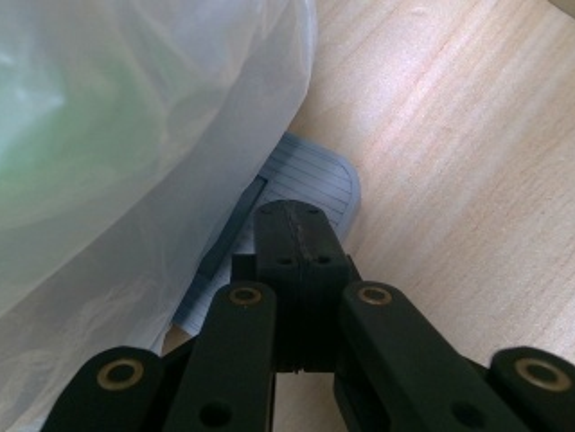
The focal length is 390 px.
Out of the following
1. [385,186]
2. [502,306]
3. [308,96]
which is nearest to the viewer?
[502,306]

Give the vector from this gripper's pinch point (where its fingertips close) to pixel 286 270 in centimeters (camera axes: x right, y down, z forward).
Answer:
(0.0, 0.3, -3.8)

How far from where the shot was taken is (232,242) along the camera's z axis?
0.384 ft

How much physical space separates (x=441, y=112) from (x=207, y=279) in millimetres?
89

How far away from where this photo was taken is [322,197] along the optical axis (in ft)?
0.416

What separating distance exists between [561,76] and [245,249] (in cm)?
10.4

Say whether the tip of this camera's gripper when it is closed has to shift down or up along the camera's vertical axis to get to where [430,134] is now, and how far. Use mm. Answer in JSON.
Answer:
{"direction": "up", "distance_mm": 33}

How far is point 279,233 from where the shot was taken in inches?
3.51

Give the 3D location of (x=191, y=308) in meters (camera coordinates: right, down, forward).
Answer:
(-0.028, 0.027, 0.112)

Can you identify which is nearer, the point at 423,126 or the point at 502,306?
the point at 502,306

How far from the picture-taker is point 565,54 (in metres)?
0.119

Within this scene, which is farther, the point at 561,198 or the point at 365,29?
the point at 365,29

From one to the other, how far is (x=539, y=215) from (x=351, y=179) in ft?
0.167

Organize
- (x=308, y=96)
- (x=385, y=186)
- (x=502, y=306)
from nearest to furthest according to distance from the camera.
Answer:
(x=502, y=306)
(x=385, y=186)
(x=308, y=96)

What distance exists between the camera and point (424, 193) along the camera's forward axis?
0.120 meters

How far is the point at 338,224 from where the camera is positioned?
0.404 feet

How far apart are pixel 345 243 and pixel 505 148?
5.3cm

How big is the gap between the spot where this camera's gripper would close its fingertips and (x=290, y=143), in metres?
0.038

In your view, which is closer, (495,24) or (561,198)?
(561,198)

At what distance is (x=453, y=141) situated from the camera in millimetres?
122

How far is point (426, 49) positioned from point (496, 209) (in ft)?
0.195

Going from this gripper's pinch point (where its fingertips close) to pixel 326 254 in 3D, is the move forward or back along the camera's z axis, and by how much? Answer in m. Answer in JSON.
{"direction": "back", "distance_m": 0.034}

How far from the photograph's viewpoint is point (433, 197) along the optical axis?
119 mm

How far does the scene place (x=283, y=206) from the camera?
0.102 m

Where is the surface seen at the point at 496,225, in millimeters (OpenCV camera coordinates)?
(57, 3, 111)

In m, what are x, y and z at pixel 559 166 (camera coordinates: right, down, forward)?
(0.073, -0.013, 0.111)
